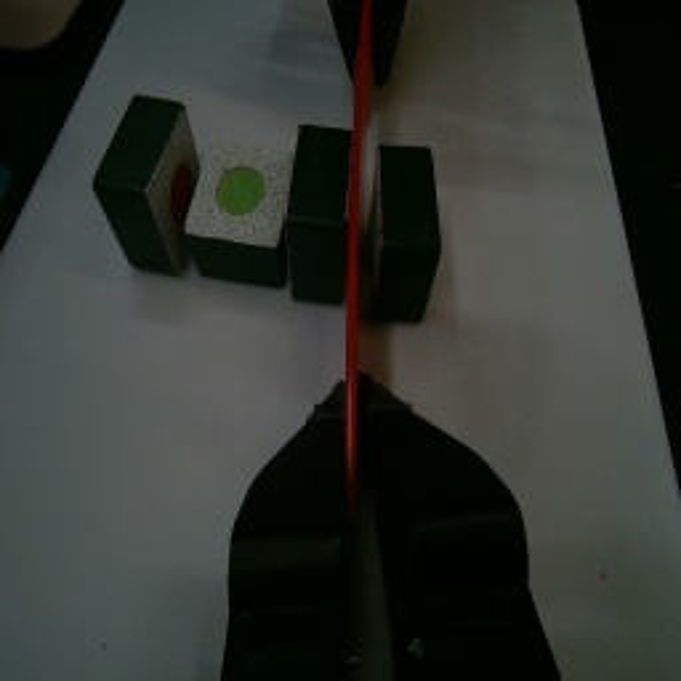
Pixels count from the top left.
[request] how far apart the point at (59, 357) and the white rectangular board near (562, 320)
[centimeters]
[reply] 20.0
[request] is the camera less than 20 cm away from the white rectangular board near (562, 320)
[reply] Yes
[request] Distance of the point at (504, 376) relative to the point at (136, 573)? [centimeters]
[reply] 14.0
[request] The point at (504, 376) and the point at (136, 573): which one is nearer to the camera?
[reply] point at (136, 573)
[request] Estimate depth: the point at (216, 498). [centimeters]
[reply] 14.3
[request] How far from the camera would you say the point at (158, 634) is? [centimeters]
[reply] 12.9
